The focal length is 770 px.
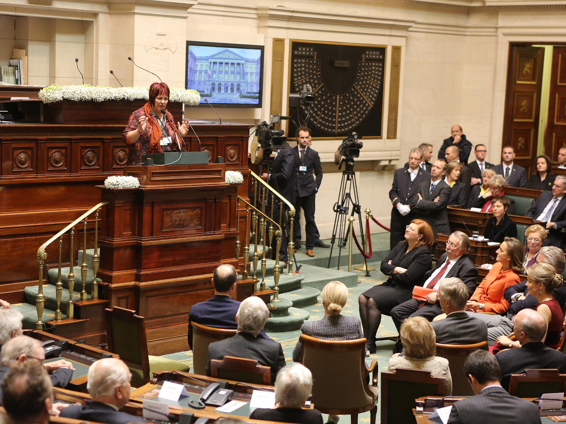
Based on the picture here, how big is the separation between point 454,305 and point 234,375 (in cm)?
167

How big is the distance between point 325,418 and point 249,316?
139cm

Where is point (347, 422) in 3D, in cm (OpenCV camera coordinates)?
(42, 140, 510)

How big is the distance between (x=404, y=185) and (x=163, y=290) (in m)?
3.96

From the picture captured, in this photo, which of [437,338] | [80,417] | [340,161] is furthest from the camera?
[340,161]

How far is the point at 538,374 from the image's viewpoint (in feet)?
13.2

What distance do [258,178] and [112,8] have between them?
2.89 metres

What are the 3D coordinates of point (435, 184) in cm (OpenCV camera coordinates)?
(180, -32, 903)

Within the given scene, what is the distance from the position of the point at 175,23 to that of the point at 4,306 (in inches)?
212

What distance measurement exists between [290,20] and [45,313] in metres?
5.98

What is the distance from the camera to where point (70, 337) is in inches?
234

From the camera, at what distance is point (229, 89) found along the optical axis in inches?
394

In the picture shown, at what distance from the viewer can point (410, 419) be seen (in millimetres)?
3974

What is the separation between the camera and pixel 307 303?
786 centimetres

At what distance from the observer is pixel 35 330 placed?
5046 mm

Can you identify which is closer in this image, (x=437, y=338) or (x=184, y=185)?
(x=437, y=338)

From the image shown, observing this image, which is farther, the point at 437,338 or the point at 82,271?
the point at 82,271

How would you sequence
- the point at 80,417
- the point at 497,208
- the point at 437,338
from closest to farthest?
1. the point at 80,417
2. the point at 437,338
3. the point at 497,208

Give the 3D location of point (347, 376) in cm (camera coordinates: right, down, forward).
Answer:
(37, 95, 444)

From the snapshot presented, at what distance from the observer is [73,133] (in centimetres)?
678

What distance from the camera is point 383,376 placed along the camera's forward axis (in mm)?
3904

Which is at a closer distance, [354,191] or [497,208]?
[497,208]

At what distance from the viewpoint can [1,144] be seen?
639 cm
